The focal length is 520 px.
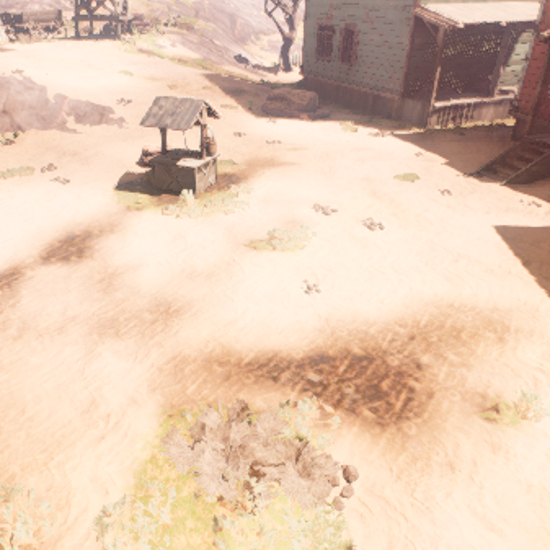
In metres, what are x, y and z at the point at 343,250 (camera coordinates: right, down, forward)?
(1.38, -0.47, 11.32)

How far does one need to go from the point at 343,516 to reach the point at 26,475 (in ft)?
11.8

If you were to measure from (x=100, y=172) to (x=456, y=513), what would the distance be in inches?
550

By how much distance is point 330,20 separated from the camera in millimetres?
25838

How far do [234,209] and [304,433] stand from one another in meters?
7.88

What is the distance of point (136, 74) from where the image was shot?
26.3 m

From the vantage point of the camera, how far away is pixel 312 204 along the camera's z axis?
1364cm

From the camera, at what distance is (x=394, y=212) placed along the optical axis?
1330 cm

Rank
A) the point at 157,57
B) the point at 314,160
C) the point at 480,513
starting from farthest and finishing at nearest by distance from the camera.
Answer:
the point at 157,57, the point at 314,160, the point at 480,513

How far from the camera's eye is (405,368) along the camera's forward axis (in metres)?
7.82

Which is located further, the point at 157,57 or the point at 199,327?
the point at 157,57

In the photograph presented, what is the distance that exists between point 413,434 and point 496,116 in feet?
64.5

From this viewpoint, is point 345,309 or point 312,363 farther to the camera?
point 345,309

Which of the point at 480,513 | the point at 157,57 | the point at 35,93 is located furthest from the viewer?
the point at 157,57

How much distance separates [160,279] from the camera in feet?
32.7

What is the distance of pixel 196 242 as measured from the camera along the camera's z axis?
454 inches

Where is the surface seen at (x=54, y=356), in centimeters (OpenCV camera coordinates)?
(-344, 128, 769)

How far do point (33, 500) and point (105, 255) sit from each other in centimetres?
639

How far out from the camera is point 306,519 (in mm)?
5389

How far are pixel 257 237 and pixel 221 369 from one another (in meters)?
4.80

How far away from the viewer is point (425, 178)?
15.8m

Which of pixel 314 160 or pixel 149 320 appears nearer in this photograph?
pixel 149 320

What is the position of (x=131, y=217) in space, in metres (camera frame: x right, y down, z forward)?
(-3.63, -1.38, 12.79)
